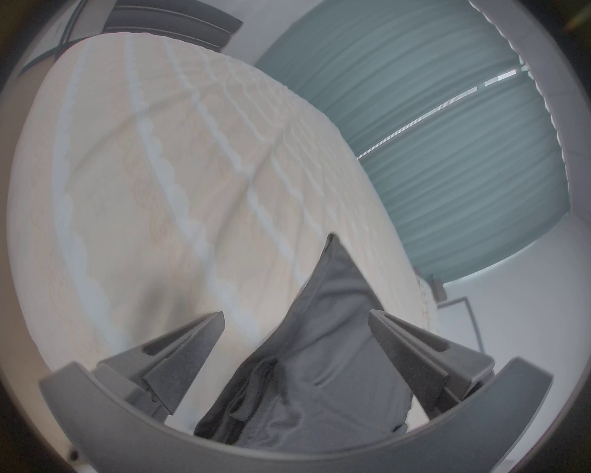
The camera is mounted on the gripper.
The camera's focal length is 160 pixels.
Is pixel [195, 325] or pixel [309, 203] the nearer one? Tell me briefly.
Between pixel [195, 325] and pixel [309, 203], the one closer to the camera is pixel [195, 325].
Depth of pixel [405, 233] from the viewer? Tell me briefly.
The camera is separated from pixel [405, 233] by 144.5 cm.
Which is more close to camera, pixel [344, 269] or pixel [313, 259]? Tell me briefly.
Of pixel [344, 269] and pixel [313, 259], nearest the camera position is pixel [313, 259].
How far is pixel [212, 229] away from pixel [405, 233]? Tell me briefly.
The real-world distance between pixel [212, 229] and pixel [405, 233] is approximately 179.9 cm.
